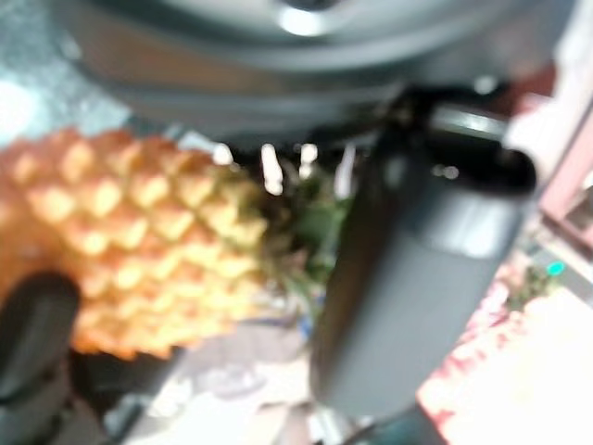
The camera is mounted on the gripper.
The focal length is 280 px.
Q: Give me the range from the camera to the surface at <352, 145>.
A) 28 cm
B) 49 cm
C) 9 cm
D) 16 cm
A: C
Q: Depth to the surface at <351, 263>, please.
A) 8 cm
B) 5 cm
A: A
Q: What is the direct line distance between the surface at <372, 302> and the surface at <384, 160>?
A) 4 cm
B) 6 cm
A: A
Q: Taking depth into account, what's the distance between the surface at <352, 145> and the surface at <179, 121>?
A) 3 cm
B) 5 cm
C) 2 cm
A: B
